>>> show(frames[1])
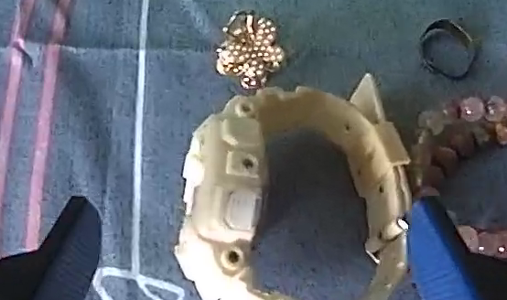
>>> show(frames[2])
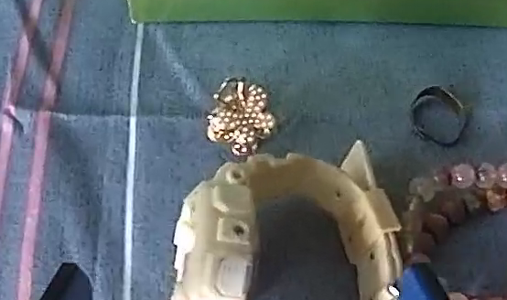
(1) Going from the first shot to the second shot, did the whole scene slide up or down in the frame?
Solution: Down.
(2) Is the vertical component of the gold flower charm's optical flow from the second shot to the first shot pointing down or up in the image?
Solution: Up.
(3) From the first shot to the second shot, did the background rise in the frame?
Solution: No.
